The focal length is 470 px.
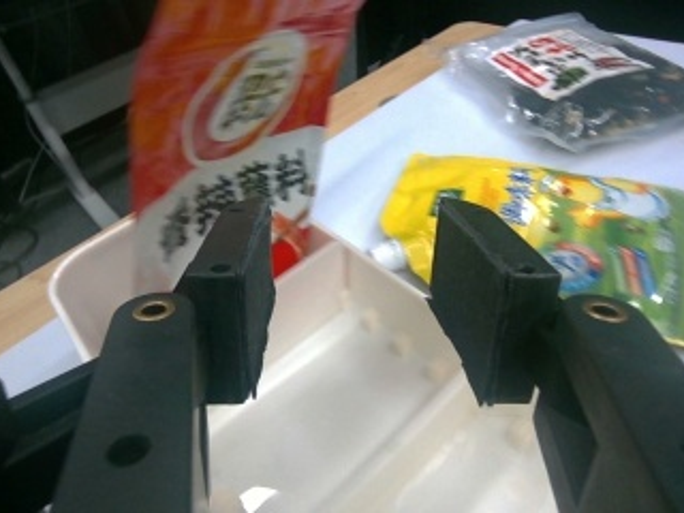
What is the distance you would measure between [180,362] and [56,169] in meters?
1.96

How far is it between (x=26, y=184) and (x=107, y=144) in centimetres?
35.1

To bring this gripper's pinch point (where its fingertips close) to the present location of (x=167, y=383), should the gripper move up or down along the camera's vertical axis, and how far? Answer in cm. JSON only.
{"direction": "down", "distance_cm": 2.1}

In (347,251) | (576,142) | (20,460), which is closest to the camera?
(20,460)

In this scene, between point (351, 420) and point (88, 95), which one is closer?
point (351, 420)

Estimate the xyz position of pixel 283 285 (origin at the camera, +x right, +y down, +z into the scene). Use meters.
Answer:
(-0.032, 0.016, 0.252)

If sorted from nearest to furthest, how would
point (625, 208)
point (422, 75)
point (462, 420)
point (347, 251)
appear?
1. point (462, 420)
2. point (347, 251)
3. point (625, 208)
4. point (422, 75)

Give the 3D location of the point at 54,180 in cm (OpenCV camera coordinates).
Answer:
(-107.0, -28.2, 167.8)

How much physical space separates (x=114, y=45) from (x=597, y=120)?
5.321 feet

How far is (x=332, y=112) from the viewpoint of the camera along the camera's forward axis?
53.0 centimetres

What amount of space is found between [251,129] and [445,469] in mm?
185

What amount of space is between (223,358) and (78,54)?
1736mm

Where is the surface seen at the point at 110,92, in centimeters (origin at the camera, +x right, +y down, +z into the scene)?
(-77.0, -54.3, 150.5)

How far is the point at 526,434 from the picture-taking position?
23.0cm

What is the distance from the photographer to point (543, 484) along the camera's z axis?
0.21 metres

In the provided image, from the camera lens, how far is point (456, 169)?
36.4 centimetres

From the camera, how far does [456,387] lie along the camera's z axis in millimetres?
224

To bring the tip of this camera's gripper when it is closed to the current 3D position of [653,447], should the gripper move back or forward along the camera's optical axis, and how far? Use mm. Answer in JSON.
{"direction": "back", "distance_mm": 57}

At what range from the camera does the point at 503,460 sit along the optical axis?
22.3 cm

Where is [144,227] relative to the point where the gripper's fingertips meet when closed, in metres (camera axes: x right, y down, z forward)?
(-0.077, -0.007, 0.068)

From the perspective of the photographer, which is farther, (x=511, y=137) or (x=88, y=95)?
(x=88, y=95)

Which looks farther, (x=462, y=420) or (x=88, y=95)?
(x=88, y=95)

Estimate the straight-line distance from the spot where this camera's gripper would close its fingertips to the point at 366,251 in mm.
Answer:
236

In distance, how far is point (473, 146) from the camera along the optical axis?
0.42 metres

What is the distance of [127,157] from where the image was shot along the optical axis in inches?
69.26

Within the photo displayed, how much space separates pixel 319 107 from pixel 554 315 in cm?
19.3

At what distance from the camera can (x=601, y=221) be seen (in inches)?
12.08
